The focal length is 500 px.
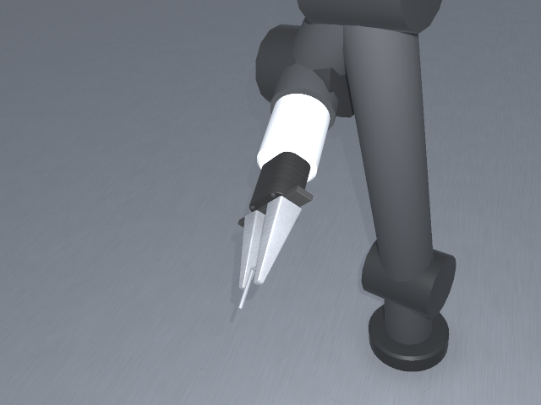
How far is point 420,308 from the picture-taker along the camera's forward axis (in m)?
0.681

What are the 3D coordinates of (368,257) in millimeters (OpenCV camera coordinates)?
(140, 79, 717)

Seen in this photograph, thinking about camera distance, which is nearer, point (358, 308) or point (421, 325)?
point (421, 325)

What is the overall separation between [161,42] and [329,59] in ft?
6.826

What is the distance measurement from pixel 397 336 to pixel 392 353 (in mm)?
26

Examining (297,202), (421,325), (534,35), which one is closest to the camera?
(297,202)

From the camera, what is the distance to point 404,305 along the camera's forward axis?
70.3 centimetres

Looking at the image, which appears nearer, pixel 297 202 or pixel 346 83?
pixel 297 202

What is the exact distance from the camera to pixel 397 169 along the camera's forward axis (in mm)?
546

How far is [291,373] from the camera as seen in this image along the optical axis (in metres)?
0.795

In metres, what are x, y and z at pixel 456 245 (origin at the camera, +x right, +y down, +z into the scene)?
(0.358, 0.084, 0.973)

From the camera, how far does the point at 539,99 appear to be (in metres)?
1.394

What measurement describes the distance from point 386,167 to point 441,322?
1.178 feet

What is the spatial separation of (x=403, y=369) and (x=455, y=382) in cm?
7.4

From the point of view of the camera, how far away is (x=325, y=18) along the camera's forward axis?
1.490ft

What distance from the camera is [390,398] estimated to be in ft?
2.410

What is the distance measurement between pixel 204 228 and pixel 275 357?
0.404m

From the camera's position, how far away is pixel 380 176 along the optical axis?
0.561 meters

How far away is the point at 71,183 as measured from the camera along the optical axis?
140.5cm

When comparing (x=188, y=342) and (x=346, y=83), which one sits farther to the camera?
(x=188, y=342)

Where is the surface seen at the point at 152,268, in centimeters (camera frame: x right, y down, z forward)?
(-24.6, 13.9, 105.3)

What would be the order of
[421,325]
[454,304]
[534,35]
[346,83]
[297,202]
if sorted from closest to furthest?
[297,202]
[346,83]
[421,325]
[454,304]
[534,35]

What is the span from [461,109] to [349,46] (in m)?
1.066
